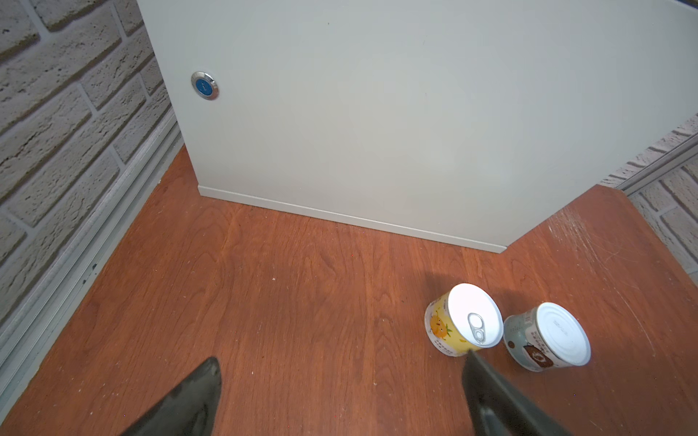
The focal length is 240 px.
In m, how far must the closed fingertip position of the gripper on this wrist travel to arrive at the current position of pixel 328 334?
0.240

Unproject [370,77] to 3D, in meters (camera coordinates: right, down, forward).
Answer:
(0.027, -0.135, 0.236)

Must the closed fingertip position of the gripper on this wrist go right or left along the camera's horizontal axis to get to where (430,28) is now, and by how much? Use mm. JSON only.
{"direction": "right", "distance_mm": 73}

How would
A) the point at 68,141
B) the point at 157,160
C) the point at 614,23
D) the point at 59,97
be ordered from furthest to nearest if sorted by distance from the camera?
the point at 157,160, the point at 68,141, the point at 59,97, the point at 614,23

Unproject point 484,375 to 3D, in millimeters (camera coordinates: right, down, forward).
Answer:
(46, 45, 80)

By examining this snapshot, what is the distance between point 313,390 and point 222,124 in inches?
12.07

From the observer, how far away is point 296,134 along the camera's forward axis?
291mm

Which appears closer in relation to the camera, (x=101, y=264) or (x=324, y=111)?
(x=324, y=111)

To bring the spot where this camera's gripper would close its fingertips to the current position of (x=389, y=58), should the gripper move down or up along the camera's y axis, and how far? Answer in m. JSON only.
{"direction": "up", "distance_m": 0.194}

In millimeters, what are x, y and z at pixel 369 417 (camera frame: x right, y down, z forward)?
(31, 204, 282)

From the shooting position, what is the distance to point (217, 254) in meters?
0.342

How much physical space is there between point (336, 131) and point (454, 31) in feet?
0.453

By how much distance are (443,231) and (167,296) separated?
1.353ft

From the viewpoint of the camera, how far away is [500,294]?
414 millimetres

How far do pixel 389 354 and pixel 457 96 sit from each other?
294 mm

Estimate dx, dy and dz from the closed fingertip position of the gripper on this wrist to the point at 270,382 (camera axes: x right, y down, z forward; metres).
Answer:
(-0.081, 0.114, 0.185)

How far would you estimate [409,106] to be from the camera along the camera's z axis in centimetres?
25.6

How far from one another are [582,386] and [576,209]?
1.373ft

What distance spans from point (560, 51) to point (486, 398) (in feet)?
0.890

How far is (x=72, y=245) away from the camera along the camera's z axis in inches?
13.39

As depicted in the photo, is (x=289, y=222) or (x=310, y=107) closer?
(x=310, y=107)

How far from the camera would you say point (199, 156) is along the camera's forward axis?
1.068 ft

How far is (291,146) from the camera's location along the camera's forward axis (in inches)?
12.02

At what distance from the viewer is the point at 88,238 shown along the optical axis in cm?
36.0

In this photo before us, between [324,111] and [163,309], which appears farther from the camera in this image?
[163,309]

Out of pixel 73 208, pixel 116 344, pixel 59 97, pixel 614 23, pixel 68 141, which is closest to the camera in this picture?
pixel 614 23

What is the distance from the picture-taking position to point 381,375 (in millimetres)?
308
